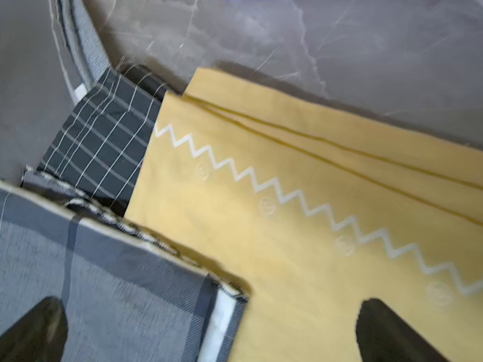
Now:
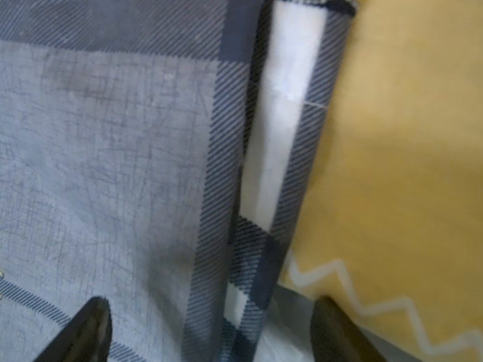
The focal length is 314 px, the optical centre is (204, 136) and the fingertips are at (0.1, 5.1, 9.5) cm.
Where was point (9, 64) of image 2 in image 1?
[98, 278]
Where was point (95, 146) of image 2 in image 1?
[133, 332]
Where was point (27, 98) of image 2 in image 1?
[102, 296]
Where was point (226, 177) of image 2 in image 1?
out of view
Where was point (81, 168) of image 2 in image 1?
[123, 340]
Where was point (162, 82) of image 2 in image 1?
[169, 315]
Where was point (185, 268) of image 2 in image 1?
out of view
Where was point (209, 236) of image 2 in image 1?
out of view
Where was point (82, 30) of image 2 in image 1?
[138, 275]
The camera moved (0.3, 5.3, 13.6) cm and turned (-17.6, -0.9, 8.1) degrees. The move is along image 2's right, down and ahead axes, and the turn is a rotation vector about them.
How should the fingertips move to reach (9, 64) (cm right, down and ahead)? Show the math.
In image 1: (98, 278)
Lens distortion: small, but non-square pixels can throw off triangulation
Depth by eye ≈ 10.7 cm
Right of the camera ≈ -6.7 cm
Down from the camera ≈ -2.3 cm
From the fingertips = (right, down, depth) − fingertips = (-6.7, -2.3, 10.7) − (0.1, 5.1, 9.5) = (-6.8, -7.4, 1.2) cm
Would the fingertips close on that exact spot? no
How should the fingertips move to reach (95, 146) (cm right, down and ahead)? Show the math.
In image 1: (133, 332)
Lens distortion: small, but non-square pixels can throw off triangulation
Depth by eye ≈ 9.7 cm
Right of the camera = (x − centre x) × depth / focal length = (95 − 204) × 9.7 / 314 = -3.4 cm
Down from the camera = (y − centre y) × depth / focal length = (146 − 136) × 9.7 / 314 = 0.3 cm
From the fingertips = (right, down, depth) − fingertips = (-3.4, 0.3, 9.7) − (0.1, 5.1, 9.5) = (-3.5, -4.8, 0.2) cm
Would the fingertips close on that exact spot? no
